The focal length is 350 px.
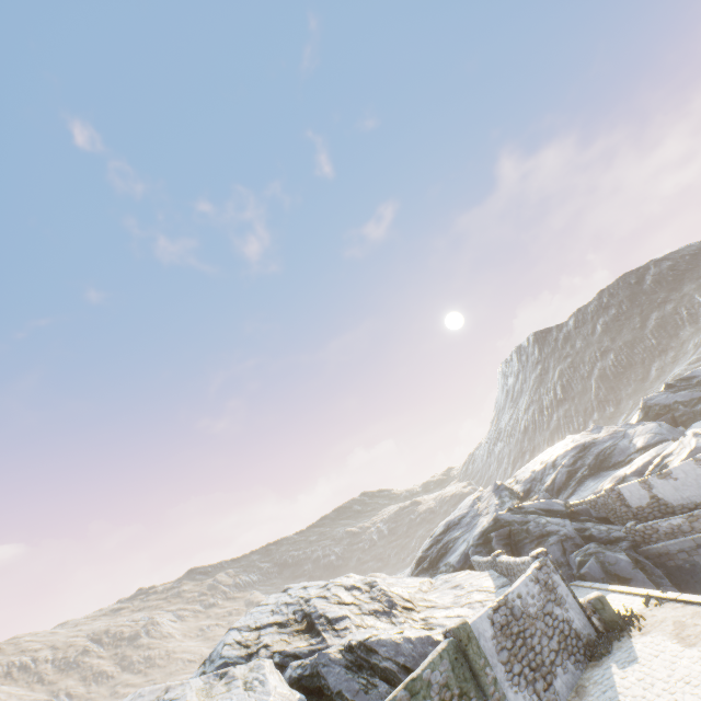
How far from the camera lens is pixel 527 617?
12086mm

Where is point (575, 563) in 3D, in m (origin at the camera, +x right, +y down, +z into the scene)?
(12.91, 12.22, 20.11)

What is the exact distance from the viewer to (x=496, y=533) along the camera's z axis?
23641mm

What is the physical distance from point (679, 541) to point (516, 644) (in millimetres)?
13684

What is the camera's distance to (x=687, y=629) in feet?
36.4

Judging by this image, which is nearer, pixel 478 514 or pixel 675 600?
pixel 675 600

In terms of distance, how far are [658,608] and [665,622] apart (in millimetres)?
1300

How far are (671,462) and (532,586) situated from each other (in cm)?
1759

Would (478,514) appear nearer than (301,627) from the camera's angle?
No

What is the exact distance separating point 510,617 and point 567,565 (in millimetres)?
11757

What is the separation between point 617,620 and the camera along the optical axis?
42.5 feet

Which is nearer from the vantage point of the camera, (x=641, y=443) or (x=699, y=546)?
(x=699, y=546)

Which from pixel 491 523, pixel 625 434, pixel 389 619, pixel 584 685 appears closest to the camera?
pixel 584 685

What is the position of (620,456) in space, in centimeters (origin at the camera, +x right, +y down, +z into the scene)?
(2343, 917, 3042)

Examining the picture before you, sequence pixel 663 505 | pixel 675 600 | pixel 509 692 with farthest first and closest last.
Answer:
1. pixel 663 505
2. pixel 675 600
3. pixel 509 692

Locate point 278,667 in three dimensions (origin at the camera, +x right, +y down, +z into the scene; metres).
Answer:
(-2.86, 12.63, 13.96)

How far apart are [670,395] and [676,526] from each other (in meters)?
23.6

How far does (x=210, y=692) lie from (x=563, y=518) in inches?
877

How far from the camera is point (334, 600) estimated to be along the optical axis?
18.6m

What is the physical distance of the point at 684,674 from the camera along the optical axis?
9383 millimetres

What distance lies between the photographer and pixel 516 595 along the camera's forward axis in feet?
40.9

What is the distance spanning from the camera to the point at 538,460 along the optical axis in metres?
37.7

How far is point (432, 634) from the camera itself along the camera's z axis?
12.2 m
